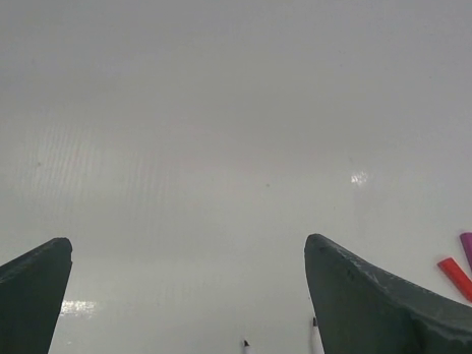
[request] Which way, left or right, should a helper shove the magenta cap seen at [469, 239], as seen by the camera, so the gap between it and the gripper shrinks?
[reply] Left.
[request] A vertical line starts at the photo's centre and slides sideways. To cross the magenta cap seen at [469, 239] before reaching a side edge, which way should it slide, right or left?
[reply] Right.
